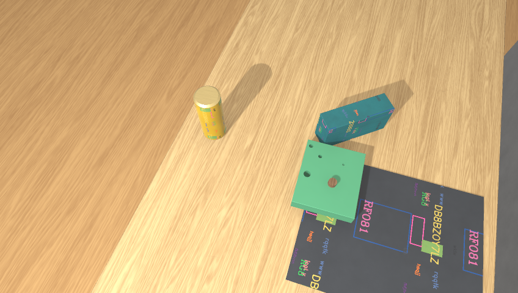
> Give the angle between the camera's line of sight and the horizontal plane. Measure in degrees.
62
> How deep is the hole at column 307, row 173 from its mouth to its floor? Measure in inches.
1.0
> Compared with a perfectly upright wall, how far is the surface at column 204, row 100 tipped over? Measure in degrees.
90
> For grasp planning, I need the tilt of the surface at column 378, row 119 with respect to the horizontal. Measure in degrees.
90
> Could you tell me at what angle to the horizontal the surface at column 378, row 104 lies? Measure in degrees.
0
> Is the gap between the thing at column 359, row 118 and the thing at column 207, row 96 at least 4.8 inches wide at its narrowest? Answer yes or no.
Yes.
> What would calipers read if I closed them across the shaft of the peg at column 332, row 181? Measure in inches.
0.7
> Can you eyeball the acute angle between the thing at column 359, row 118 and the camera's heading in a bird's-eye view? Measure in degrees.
71
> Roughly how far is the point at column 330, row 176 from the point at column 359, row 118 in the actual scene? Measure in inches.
5.2
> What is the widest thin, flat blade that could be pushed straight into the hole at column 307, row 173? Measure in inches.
0.6
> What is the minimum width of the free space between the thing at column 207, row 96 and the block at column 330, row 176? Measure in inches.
7.2
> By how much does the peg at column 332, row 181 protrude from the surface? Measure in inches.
0.4
